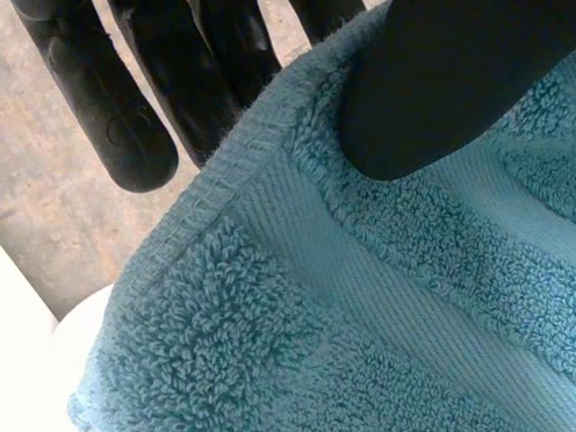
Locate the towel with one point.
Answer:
(419, 368)

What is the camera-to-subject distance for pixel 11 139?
1.946 ft

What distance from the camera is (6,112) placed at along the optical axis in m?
0.583

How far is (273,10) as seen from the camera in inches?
23.51

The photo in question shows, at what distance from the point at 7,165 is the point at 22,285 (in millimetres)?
140

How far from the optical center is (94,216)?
0.638m

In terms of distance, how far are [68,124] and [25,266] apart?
0.600ft

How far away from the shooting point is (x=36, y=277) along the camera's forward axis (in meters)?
0.646

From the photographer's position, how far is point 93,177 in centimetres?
62.3

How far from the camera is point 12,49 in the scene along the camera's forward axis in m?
0.563

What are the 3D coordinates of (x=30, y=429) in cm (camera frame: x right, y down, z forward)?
(-21.6, 18.0, 45.5)

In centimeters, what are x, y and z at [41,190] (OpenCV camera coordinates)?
(-28.8, -3.0, 61.7)

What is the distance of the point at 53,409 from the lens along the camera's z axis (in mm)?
468
